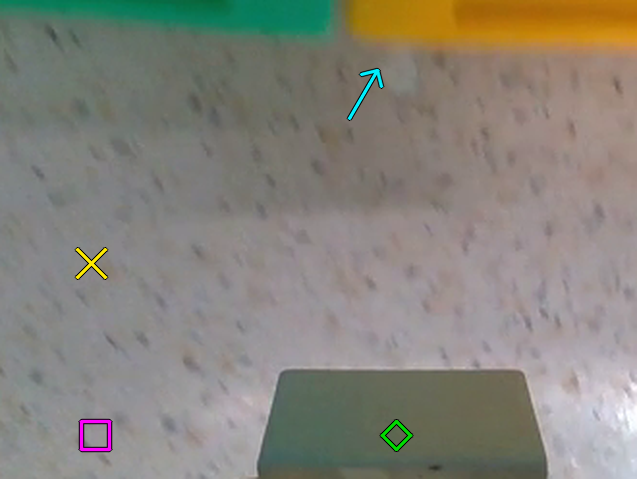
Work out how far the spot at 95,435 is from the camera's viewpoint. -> 17.1 centimeters.
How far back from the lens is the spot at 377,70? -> 14.6 centimeters.
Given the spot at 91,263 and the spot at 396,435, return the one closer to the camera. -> The spot at 396,435.
